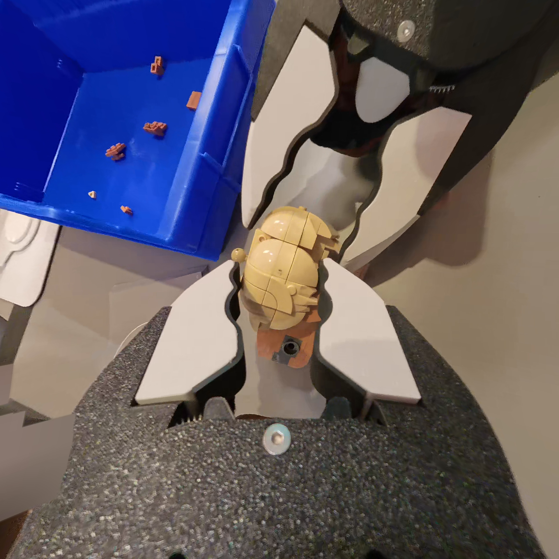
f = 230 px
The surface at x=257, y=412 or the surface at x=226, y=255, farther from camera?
The surface at x=226, y=255.
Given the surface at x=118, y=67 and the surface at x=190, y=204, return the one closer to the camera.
The surface at x=190, y=204.
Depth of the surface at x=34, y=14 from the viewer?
24.6cm.
